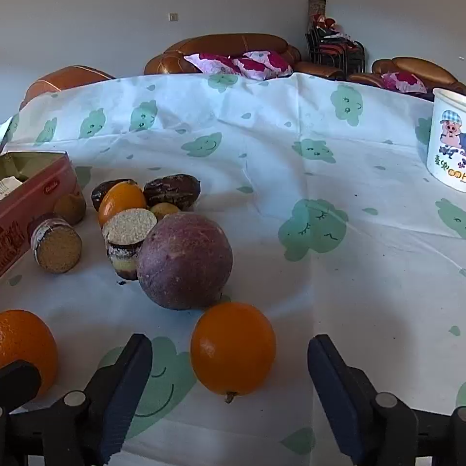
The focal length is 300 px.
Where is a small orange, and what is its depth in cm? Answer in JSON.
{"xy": [233, 349], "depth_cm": 11.1}
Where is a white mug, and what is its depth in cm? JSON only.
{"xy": [463, 140], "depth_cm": 21.5}
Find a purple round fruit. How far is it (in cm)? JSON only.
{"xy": [184, 260], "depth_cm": 12.7}
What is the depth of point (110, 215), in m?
0.186
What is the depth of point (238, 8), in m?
2.515
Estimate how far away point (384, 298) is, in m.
0.154
